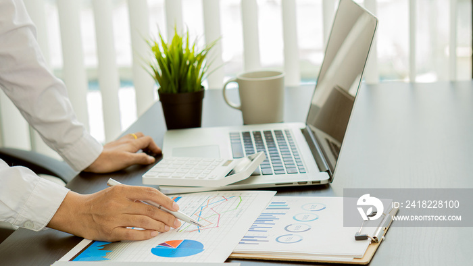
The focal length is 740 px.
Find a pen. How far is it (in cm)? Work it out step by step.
Position in the image: (160, 207)
Edges: (108, 181), (202, 226)
Size in the image = √((202 - 108)² + (226 - 181)²) = 104 px
Actual size ≈ 13.6 cm
Depth = focal length · actual size / size in the image = 740 · 13.6 / 104 = 96.8 cm
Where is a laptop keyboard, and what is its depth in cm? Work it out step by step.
Position in the image: (271, 148)
Edges: (230, 136), (305, 167)
Size in the image = √((305 - 230)² + (167 - 136)²) = 81 px
Actual size ≈ 13.5 cm
Depth = focal length · actual size / size in the image = 740 · 13.5 / 81 = 123.3 cm
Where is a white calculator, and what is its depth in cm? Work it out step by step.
Position in the image: (202, 171)
Edges: (142, 176), (265, 157)
Size in the image = √((265 - 142)² + (176 - 157)²) = 124 px
Actual size ≈ 18.4 cm
Depth = focal length · actual size / size in the image = 740 · 18.4 / 124 = 109.8 cm
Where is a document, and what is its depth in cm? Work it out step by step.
Position in the image: (187, 237)
Edges: (59, 260), (274, 193)
Size in the image = √((274 - 59)² + (260 - 193)²) = 225 px
Actual size ≈ 28.7 cm
Depth = focal length · actual size / size in the image = 740 · 28.7 / 225 = 94.4 cm
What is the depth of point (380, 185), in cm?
105.9
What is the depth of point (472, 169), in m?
1.089
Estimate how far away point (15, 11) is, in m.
1.185
